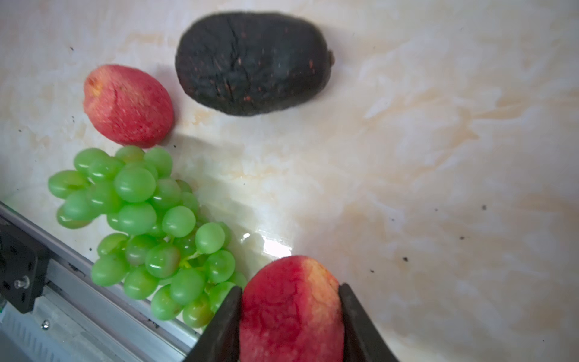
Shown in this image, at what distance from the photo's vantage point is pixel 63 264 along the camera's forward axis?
224 millimetres

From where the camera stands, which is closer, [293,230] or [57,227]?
[293,230]

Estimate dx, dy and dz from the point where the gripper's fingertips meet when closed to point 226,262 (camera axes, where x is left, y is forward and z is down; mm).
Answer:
(37, 33, -3)

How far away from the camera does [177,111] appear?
0.176m

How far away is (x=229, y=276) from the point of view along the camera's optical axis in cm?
12.9

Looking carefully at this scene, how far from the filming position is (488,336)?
0.360ft

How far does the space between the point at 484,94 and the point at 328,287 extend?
0.129m

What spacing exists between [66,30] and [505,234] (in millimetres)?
420

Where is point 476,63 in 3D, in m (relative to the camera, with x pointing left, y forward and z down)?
(-0.106, 0.113, -0.062)

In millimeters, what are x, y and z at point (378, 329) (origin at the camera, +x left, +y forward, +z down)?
(-57, 126, 86)

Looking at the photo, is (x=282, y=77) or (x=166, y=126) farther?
(x=166, y=126)

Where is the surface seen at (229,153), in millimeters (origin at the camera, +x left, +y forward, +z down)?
(46, 160, -21)

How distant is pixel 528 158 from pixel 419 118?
0.055m

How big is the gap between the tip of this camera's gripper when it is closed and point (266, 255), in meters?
0.057

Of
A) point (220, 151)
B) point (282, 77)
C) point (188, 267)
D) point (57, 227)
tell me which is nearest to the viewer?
point (282, 77)

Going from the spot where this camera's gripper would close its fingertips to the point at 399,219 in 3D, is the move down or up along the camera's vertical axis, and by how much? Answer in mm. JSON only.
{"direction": "up", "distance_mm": 29}

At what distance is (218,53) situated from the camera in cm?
10.1

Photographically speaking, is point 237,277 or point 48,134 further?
point 48,134

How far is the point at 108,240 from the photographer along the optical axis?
13.8 cm

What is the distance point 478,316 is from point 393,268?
47mm

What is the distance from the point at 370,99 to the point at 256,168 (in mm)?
89

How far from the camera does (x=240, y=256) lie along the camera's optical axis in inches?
6.11

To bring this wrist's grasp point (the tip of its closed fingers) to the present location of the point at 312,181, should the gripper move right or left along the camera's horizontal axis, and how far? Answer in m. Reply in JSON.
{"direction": "right", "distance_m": 0.018}

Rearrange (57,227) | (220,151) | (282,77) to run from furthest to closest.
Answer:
(57,227) → (220,151) → (282,77)

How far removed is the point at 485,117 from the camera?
112 mm

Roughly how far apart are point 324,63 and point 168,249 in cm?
13.4

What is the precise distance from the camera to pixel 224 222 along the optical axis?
160 millimetres
